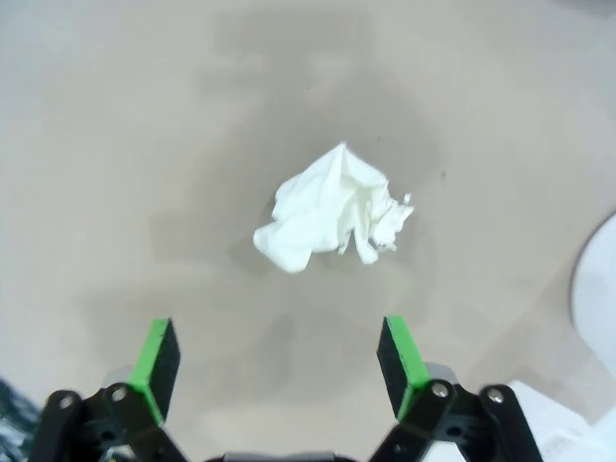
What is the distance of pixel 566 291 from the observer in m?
0.230

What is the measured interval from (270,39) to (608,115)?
0.224 meters

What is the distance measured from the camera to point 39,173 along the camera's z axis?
17.8 cm

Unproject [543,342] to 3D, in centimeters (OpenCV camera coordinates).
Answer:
(19.9, 9.3, 24.9)

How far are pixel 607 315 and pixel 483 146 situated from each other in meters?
0.153

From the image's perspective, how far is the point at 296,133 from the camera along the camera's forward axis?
0.587 feet

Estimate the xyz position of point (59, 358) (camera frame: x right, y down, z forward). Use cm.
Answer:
(-20.8, 10.4, 23.6)

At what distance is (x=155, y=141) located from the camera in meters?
0.177

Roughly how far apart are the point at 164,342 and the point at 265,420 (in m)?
0.189

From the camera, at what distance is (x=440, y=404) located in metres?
0.086

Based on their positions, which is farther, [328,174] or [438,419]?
[328,174]

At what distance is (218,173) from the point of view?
186 millimetres

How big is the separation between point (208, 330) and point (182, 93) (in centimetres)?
14.8

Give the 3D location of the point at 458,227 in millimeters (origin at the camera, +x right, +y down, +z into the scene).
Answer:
(90, -2, 203)

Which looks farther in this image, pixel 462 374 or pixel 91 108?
pixel 462 374

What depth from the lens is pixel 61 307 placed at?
216 millimetres

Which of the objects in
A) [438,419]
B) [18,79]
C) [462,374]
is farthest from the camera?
[462,374]

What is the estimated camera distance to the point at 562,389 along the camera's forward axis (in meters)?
0.282

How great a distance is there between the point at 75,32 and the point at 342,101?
15.4 centimetres

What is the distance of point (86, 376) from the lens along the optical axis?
244mm

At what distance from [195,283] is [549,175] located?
0.761ft

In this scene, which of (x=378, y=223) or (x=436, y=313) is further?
(x=436, y=313)

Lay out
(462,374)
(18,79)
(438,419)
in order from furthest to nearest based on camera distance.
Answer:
(462,374) → (18,79) → (438,419)
